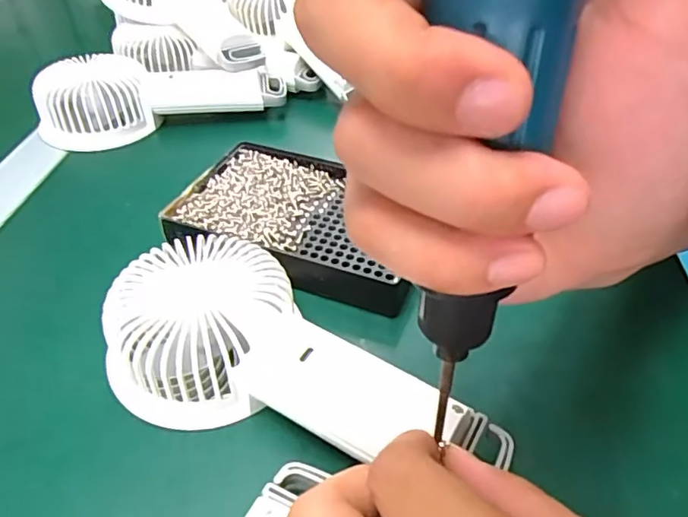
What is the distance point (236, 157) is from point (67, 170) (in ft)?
0.420

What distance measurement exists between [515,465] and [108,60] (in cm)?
39.2

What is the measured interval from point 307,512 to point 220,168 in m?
0.239

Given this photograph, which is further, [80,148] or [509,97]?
[80,148]

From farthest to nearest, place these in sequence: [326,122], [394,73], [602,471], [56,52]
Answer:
[56,52] > [326,122] > [602,471] > [394,73]

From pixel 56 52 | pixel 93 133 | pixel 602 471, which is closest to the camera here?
pixel 602 471

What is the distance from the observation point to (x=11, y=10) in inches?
42.96

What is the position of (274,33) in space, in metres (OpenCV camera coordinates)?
(-0.058, -0.187, 0.450)

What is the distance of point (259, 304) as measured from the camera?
0.230m

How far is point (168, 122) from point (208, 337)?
0.800 ft

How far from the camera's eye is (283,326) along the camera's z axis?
0.741ft

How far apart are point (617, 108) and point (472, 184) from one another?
3.8 centimetres

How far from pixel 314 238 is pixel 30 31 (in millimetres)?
1175

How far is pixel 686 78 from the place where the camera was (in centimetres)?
10.8

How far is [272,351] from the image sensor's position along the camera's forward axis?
0.217 metres

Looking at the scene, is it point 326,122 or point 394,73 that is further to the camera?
point 326,122

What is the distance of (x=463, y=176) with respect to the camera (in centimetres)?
10.6

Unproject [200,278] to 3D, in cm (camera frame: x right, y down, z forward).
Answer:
(-6.3, 0.9, 23.5)

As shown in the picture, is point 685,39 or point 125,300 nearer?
point 685,39

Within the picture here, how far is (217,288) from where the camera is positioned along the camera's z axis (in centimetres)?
23.2

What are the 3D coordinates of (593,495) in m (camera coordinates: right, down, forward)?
(0.093, 0.088, 0.201)

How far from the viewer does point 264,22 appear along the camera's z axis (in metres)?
0.443

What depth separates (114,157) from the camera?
0.387 m
